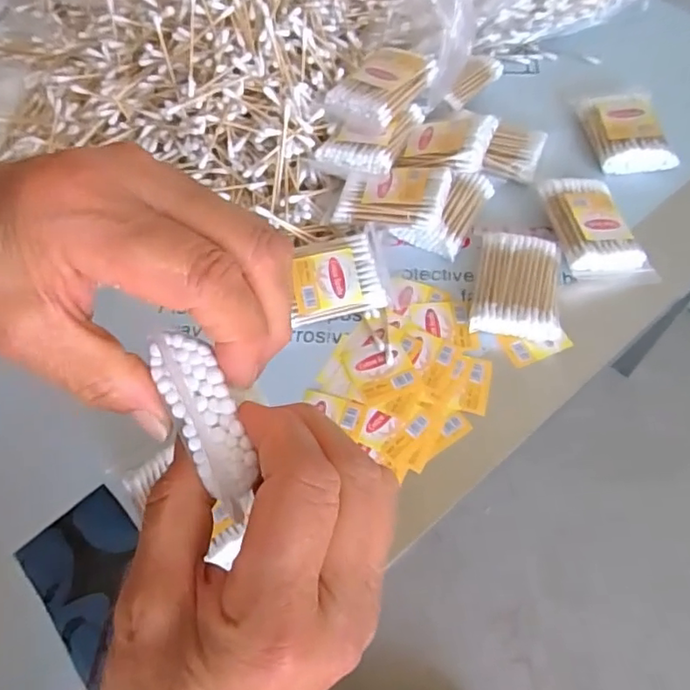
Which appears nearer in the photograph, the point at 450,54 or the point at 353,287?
the point at 353,287

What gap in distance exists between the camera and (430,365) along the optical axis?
0.380 metres

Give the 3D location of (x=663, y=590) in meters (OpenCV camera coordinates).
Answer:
(0.395, 0.305, 0.724)

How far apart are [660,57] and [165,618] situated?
64.7cm

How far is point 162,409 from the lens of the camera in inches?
7.50

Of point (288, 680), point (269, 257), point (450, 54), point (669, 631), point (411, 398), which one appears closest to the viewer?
point (288, 680)

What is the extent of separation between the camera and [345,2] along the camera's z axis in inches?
19.78

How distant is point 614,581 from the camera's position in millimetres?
733

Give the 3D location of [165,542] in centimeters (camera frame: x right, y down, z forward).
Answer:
(-5.4, 6.0, 17.6)

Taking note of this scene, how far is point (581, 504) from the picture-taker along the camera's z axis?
0.767m

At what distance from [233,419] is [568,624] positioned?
0.692 meters

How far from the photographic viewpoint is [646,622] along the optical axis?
2.336ft

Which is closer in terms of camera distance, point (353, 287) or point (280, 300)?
point (280, 300)

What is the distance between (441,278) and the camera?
41.8 cm

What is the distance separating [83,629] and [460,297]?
0.999 feet

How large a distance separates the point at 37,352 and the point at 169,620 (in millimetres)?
87

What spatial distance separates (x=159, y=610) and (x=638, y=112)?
1.610ft

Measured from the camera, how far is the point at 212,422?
0.184 meters

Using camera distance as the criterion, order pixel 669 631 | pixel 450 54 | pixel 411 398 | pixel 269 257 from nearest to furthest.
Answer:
pixel 269 257
pixel 411 398
pixel 450 54
pixel 669 631

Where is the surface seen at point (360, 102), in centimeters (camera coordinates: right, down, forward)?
(1.1, -17.5, 42.1)

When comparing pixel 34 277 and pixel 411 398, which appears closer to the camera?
pixel 34 277

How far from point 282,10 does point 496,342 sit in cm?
30.4

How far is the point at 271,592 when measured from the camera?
147mm
